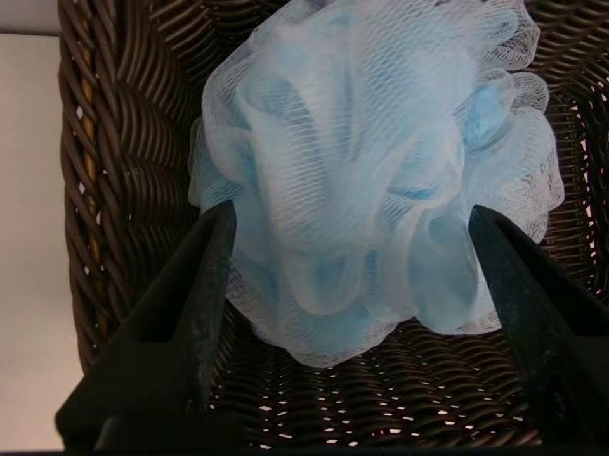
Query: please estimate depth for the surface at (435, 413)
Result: Relative to the camera, the surface at (435, 413) sits at a depth of 16 cm.
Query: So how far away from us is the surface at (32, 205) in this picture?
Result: The distance between the lens and the surface at (32, 205) is 22 cm.
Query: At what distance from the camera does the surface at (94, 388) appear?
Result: The depth of the surface at (94, 388) is 7 cm.
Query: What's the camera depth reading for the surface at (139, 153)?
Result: From the viewpoint of this photo, the surface at (139, 153) is 15 cm away.
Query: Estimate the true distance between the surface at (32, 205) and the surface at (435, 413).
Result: The real-world distance between the surface at (32, 205) and the surface at (435, 413) is approximately 22 cm.
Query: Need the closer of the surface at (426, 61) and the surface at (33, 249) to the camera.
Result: The surface at (426, 61) and the surface at (33, 249) differ in depth, and the closer of them is the surface at (426, 61).
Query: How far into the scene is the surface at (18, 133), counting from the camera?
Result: From the lens, the surface at (18, 133) is about 22 cm away.
